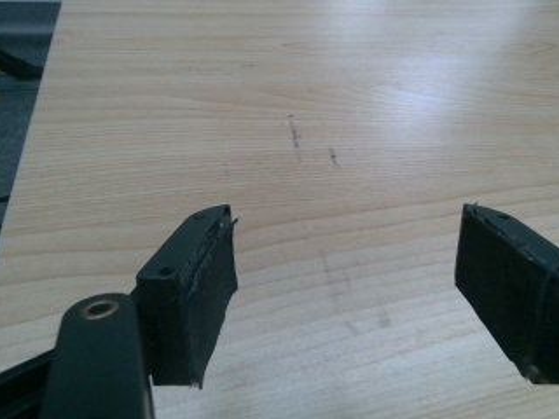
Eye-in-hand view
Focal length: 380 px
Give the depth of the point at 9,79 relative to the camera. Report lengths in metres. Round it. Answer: 1.23 metres
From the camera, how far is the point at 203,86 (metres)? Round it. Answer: 0.26 metres
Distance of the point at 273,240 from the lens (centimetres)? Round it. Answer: 19 centimetres
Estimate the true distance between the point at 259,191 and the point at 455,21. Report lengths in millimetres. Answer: 272 millimetres
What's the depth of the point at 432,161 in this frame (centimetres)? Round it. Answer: 23 centimetres
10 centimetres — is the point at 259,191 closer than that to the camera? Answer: no
